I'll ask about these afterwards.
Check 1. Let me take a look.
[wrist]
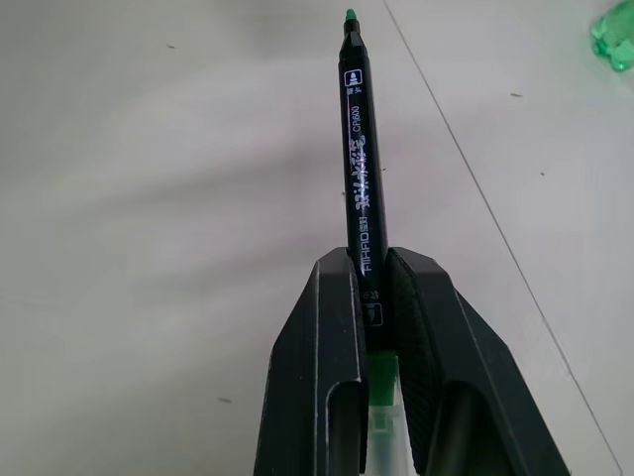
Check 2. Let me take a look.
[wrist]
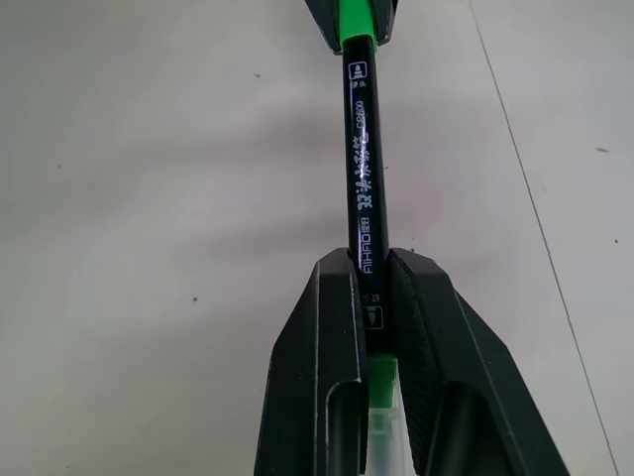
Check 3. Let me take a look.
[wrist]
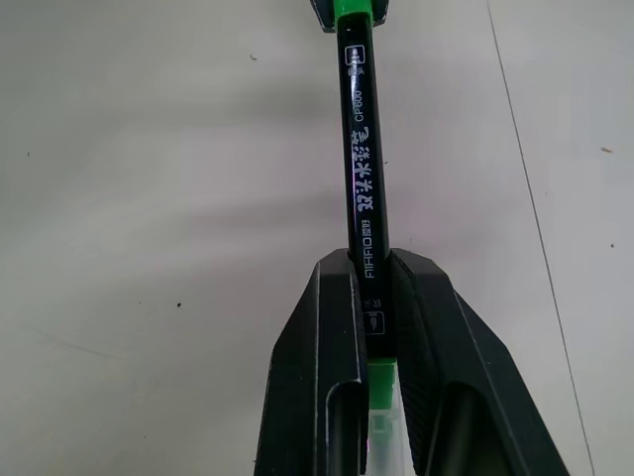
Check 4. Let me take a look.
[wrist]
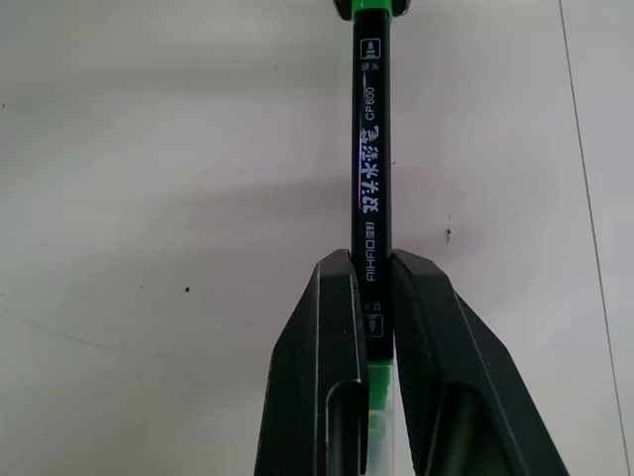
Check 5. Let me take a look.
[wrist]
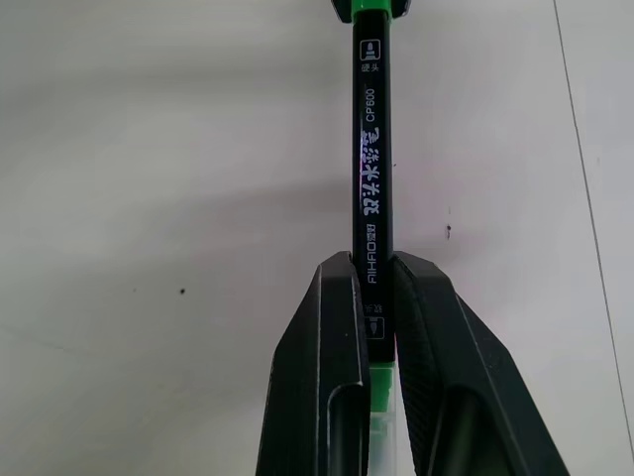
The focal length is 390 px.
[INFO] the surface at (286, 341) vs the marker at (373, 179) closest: surface at (286, 341)
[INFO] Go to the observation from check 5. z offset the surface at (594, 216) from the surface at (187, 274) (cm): 5.9
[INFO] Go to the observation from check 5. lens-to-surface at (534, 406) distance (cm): 5.8
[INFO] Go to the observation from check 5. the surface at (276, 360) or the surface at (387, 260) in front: surface at (276, 360)
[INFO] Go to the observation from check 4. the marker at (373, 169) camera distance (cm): 9.5
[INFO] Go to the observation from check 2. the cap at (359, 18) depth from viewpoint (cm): 10.6
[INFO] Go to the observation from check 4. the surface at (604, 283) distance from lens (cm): 20.1
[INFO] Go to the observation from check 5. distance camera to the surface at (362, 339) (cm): 6.5
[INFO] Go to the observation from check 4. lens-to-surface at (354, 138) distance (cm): 9.8
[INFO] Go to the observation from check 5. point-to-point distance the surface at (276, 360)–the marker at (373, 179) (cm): 5.0
